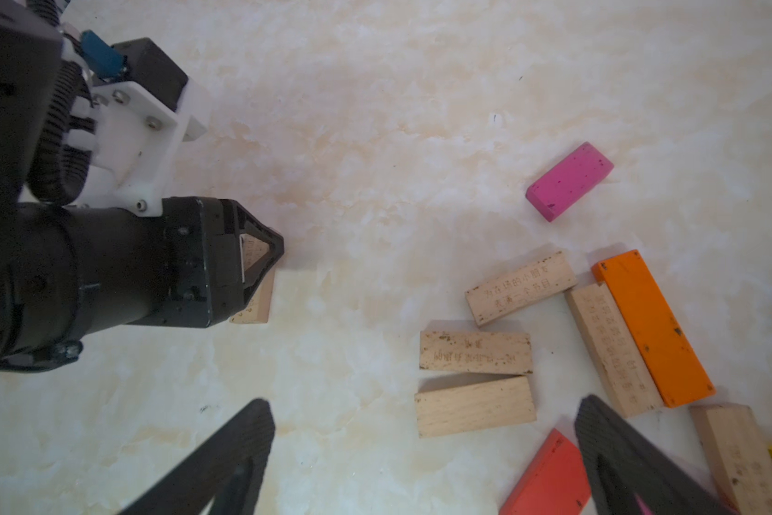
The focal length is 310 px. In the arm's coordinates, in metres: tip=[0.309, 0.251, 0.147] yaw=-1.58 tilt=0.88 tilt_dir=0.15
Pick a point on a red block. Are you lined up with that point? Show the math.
Red block: at (550, 479)
Going straight down, the gripper lands at: (453, 397)
Gap right in the picture: about 0.056 m
Gap up in the picture: about -0.039 m
Picture right, in the arm's axes = (cos(yaw), sin(yaw)) = (cos(-1.58), sin(-1.58)) = (-0.009, -1.000)
Picture up, in the arm's axes = (-sin(yaw), cos(yaw)) = (1.000, -0.009)
Move = gap right * picture right + gap up * picture up = 0.056 * (-0.009, -1.000) + (-0.039) * (1.000, -0.009) = (-0.040, -0.056) m
Target = tip + move = (0.309, 0.251) + (-0.040, -0.056) = (0.269, 0.195) m
Distance to move = sqrt((-0.040)^2 + (-0.056)^2) = 0.069 m
Lined up (within 0.02 m)? 0.069 >= 0.02, so no
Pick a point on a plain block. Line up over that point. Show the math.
Plain block: at (476, 405)
Going straight down, the gripper lands at: (453, 397)
Gap right in the picture: about 0.015 m
Gap up in the picture: about -0.004 m
Picture right, in the arm's axes = (cos(yaw), sin(yaw)) = (cos(-1.58), sin(-1.58)) = (-0.009, -1.000)
Picture up, in the arm's axes = (-sin(yaw), cos(yaw)) = (1.000, -0.009)
Move = gap right * picture right + gap up * picture up = 0.015 * (-0.009, -1.000) + (-0.004) * (1.000, -0.009) = (-0.004, -0.015) m
Target = tip + move = (0.309, 0.251) + (-0.004, -0.015) = (0.305, 0.236) m
Distance to move = sqrt((-0.004)^2 + (-0.015)^2) = 0.016 m
Lined up before the move (within 0.02 m)? 0.016 < 0.02, so yes
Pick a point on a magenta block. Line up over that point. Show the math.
Magenta block: at (568, 181)
Going straight down, the gripper lands at: (453, 397)
Gap right in the picture: about 0.094 m
Gap up in the picture: about 0.142 m
Picture right, in the arm's axes = (cos(yaw), sin(yaw)) = (cos(-1.58), sin(-1.58)) = (-0.009, -1.000)
Picture up, in the arm's axes = (-sin(yaw), cos(yaw)) = (1.000, -0.009)
Move = gap right * picture right + gap up * picture up = 0.094 * (-0.009, -1.000) + 0.142 * (1.000, -0.009) = (0.141, -0.095) m
Target = tip + move = (0.309, 0.251) + (0.141, -0.095) = (0.450, 0.156) m
Distance to move = sqrt(0.141^2 + (-0.095)^2) = 0.170 m
Lined up before the move (within 0.02 m)? 0.170 >= 0.02, so no
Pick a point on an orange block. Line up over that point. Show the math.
Orange block: at (654, 329)
Going straight down, the gripper lands at: (453, 397)
Gap right in the picture: about 0.130 m
Gap up in the picture: about 0.039 m
Picture right, in the arm's axes = (cos(yaw), sin(yaw)) = (cos(-1.58), sin(-1.58)) = (-0.009, -1.000)
Picture up, in the arm's axes = (-sin(yaw), cos(yaw)) = (1.000, -0.009)
Move = gap right * picture right + gap up * picture up = 0.130 * (-0.009, -1.000) + 0.039 * (1.000, -0.009) = (0.038, -0.130) m
Target = tip + move = (0.309, 0.251) + (0.038, -0.130) = (0.347, 0.121) m
Distance to move = sqrt(0.038^2 + (-0.130)^2) = 0.135 m
Lined up before the move (within 0.02 m)? 0.135 >= 0.02, so no
